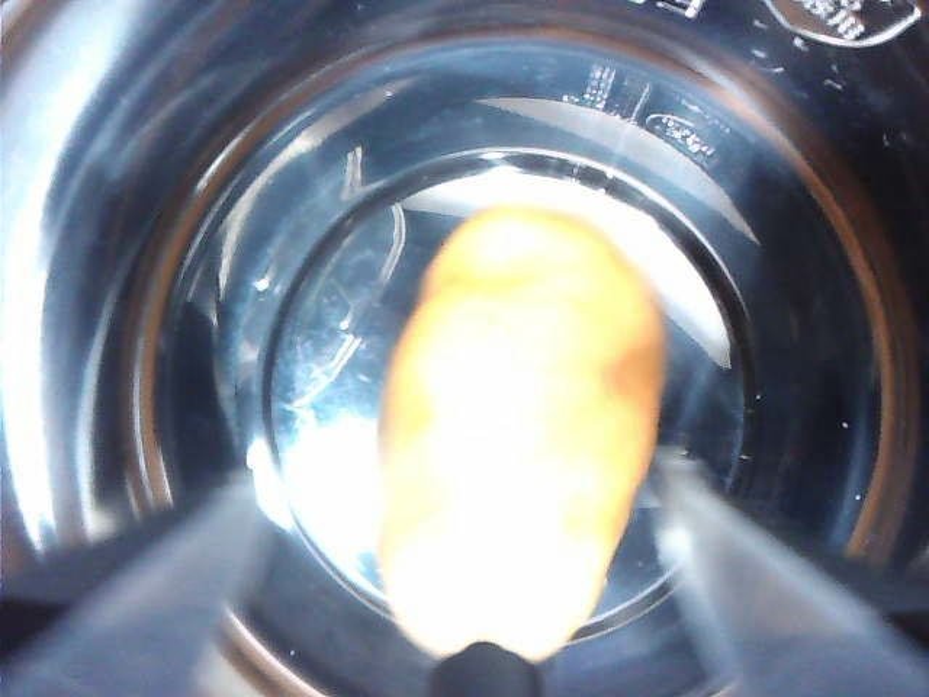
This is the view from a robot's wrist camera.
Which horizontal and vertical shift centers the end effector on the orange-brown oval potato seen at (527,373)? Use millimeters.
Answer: right by 10 mm; up by 24 mm
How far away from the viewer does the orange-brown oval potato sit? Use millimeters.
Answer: 121 mm
